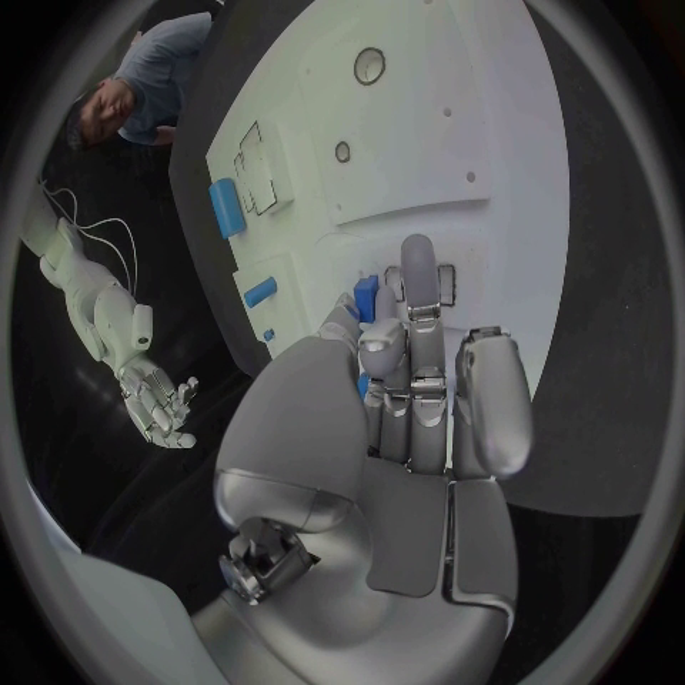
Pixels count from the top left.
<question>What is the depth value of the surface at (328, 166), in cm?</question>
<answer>12.8 cm.</answer>
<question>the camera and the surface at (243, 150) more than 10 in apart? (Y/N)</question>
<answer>N.</answer>
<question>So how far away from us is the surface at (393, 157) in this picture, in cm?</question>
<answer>10.2 cm.</answer>
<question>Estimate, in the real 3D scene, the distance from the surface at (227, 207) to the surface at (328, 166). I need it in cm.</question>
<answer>14.8 cm.</answer>
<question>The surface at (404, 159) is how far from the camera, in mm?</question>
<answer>99 mm.</answer>
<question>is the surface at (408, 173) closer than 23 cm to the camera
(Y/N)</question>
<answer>Y.</answer>
